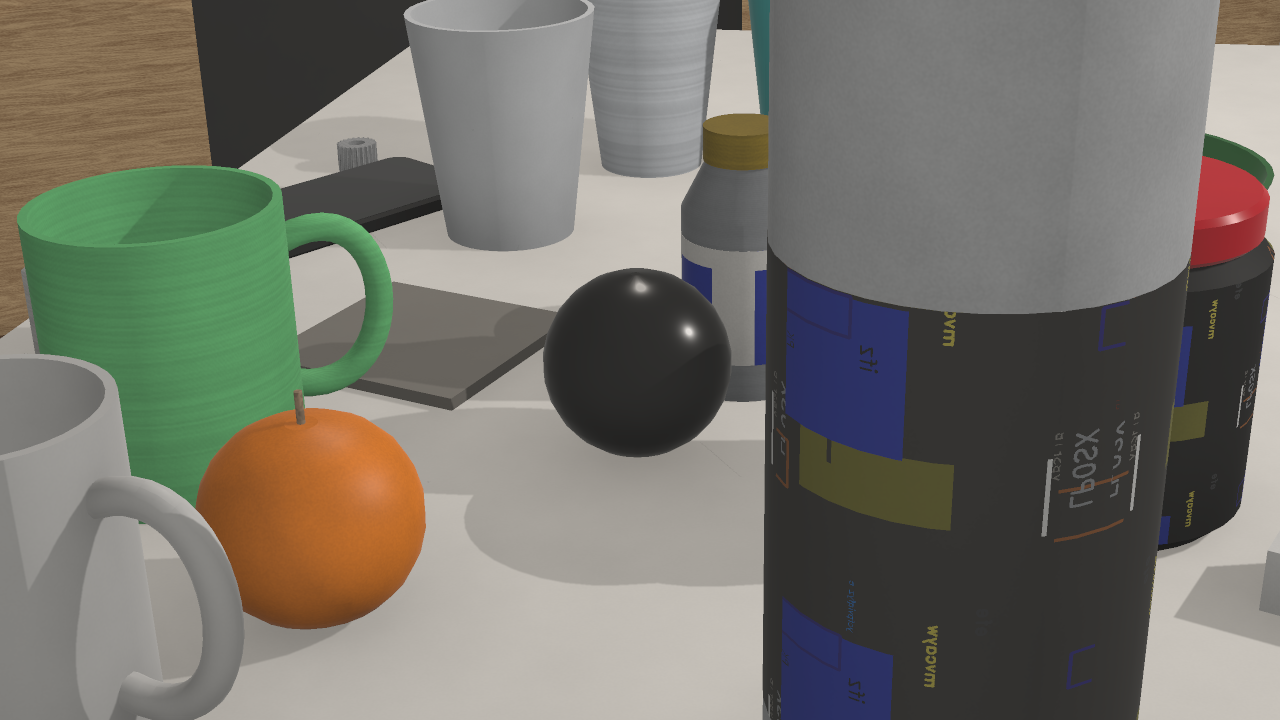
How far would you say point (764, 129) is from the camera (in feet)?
2.075

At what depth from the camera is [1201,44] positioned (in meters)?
0.324

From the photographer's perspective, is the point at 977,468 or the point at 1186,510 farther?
the point at 1186,510

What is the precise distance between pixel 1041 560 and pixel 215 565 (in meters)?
0.195

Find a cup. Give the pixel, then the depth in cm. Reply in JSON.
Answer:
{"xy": [504, 114], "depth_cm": 78.2}

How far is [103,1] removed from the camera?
304.3cm

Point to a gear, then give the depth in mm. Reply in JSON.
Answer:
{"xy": [356, 152], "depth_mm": 928}

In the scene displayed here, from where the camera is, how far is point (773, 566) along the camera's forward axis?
0.388m

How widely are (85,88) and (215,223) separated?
263.9cm

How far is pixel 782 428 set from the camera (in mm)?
370

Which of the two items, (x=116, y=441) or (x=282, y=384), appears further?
(x=282, y=384)

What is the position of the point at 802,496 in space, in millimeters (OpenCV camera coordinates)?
(34, 29, 367)

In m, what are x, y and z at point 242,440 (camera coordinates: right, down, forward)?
(-0.115, 0.023, 0.503)

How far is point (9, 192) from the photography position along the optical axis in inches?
122.55

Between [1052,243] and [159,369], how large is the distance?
331mm

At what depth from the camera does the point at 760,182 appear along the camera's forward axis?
0.632m

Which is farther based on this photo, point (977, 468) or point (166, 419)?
point (166, 419)

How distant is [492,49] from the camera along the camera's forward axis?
0.766 m

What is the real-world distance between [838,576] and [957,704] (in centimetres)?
3.6
